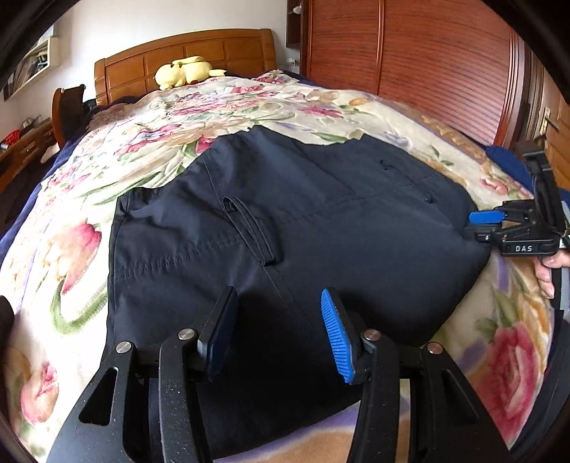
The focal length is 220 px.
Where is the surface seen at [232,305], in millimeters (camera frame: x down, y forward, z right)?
(34, 106, -23)

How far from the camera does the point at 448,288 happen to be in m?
0.128

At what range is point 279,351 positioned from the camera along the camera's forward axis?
0.107 meters

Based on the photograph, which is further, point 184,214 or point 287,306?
point 184,214

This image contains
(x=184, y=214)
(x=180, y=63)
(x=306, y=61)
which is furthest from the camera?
(x=306, y=61)

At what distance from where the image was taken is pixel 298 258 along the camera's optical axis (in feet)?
0.493

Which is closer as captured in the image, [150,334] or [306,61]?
[150,334]

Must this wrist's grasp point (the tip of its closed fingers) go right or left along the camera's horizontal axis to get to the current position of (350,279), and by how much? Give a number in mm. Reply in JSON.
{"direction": "right", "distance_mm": 48}

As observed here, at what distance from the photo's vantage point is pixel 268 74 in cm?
120.9

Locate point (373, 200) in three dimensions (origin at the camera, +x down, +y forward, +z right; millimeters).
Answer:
(-37, 197, 91)

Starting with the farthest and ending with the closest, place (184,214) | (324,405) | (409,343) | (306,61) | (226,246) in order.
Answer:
(306,61), (184,214), (226,246), (409,343), (324,405)

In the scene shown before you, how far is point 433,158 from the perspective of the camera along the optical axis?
0.400m

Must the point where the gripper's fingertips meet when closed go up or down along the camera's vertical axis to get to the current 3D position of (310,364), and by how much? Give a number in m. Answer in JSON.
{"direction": "down", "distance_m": 0.033}

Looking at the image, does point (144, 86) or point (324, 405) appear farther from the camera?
point (144, 86)

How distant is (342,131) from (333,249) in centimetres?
41.4

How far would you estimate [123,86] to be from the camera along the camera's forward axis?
0.960 m

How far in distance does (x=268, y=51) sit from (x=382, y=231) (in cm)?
184.7

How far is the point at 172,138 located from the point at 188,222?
0.391m

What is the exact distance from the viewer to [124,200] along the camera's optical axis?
224mm

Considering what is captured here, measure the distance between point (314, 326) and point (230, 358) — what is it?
0.050m

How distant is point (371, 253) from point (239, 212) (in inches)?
4.36

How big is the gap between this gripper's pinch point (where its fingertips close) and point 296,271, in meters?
0.022

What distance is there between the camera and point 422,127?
19.08 inches

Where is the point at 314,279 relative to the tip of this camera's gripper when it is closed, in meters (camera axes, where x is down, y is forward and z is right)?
(-0.008, 0.008, 0.023)

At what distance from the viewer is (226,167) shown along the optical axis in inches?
9.01

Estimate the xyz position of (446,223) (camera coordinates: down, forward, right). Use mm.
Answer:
(-15, 172, 167)

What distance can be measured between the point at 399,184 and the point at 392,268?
0.126 metres
